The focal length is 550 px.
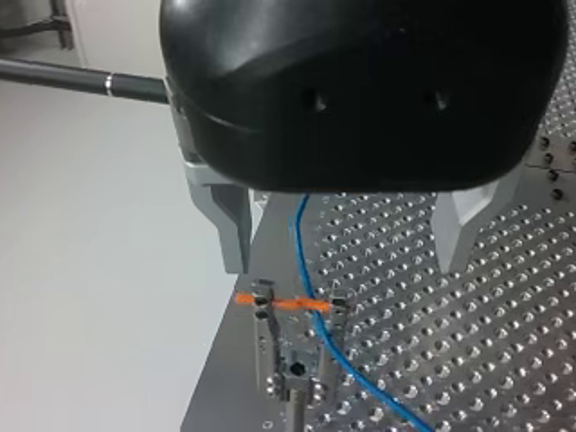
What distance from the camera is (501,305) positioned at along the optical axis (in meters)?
0.395

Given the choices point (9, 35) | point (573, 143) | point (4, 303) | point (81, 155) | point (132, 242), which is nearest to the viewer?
point (573, 143)

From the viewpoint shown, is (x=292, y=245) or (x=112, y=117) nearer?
(x=292, y=245)

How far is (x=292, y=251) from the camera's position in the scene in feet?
1.425

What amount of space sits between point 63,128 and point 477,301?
1725 millimetres

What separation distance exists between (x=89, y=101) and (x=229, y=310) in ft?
5.841

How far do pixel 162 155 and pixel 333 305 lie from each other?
5.326ft

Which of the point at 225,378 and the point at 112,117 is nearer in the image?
the point at 225,378

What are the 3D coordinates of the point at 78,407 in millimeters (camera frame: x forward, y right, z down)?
(1078, -410, 376)

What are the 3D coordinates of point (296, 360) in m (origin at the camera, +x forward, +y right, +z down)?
(0.212, 0.003, 0.057)

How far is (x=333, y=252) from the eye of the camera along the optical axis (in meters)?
0.434

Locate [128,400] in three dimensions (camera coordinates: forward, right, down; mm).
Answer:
(1095, -318, 369)

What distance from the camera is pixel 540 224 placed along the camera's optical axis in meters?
0.466

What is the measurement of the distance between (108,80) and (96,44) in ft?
4.459

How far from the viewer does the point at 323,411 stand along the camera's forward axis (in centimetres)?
32.8

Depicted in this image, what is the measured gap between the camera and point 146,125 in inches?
73.60

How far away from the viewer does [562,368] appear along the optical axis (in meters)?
0.358

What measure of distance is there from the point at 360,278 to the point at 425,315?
2.22 inches

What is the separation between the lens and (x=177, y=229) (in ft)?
4.836

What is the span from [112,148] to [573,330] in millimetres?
1602

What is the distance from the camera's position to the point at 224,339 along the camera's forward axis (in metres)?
0.369

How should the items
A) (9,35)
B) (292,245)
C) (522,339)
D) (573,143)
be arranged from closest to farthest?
(522,339)
(292,245)
(573,143)
(9,35)

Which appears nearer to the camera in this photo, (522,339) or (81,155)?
(522,339)
